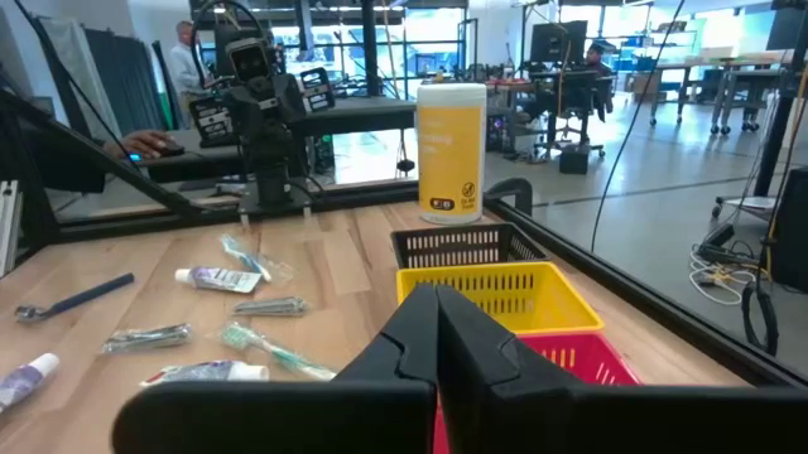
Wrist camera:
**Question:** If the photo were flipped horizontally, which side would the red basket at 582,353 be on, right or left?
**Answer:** left

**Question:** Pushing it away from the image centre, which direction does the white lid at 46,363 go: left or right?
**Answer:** left

